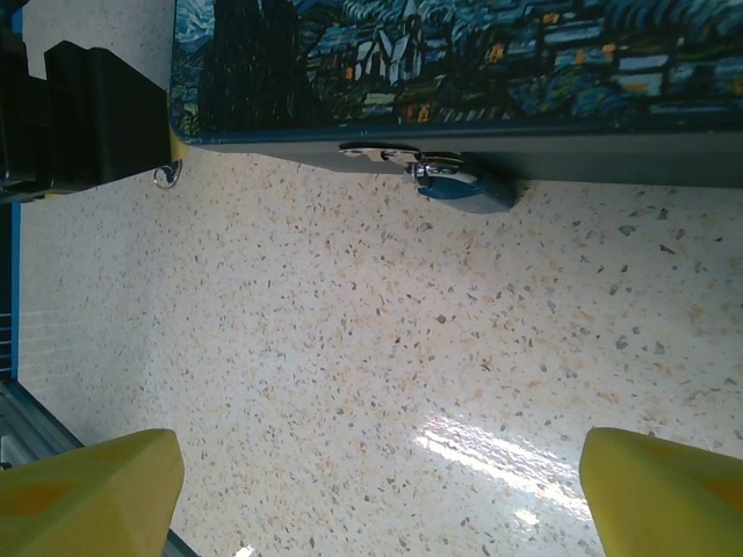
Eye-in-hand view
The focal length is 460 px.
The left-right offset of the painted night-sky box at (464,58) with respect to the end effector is 1.6 cm to the right.
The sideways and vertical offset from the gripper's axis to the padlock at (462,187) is 2.5 cm to the right and 3.7 cm up.
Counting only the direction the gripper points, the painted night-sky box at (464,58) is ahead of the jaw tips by 2.8 cm.
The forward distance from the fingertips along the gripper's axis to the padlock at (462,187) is 6.8 cm.
